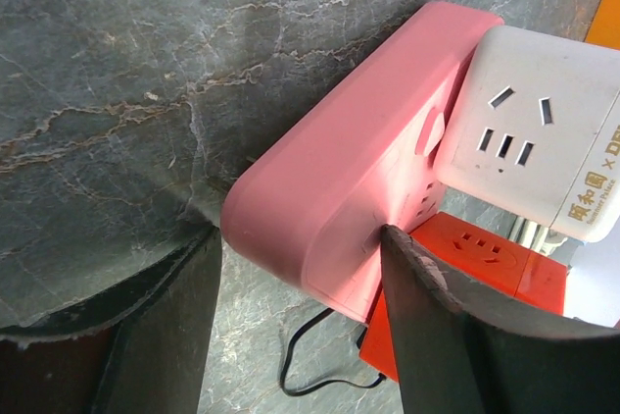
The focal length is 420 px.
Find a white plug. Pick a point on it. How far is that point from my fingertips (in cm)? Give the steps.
Where the fingertips would meet: pixel (298, 233), depth ~ 14.9 cm
White plug: pixel (567, 109), depth ~ 12.4 cm
Forward = object depth - fingertip depth = 12.4 - 14.9 = -2.5 cm
Right of the fingertips ~ 8.0 cm
Down from the fingertips ~ -3.9 cm
Distance = sqrt(forward**2 + right**2 + down**2) = sqrt((-2.5)**2 + 8.0**2 + (-3.9)**2) = 9.2 cm
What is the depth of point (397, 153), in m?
0.127
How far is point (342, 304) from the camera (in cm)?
14.0
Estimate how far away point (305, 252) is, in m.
0.106
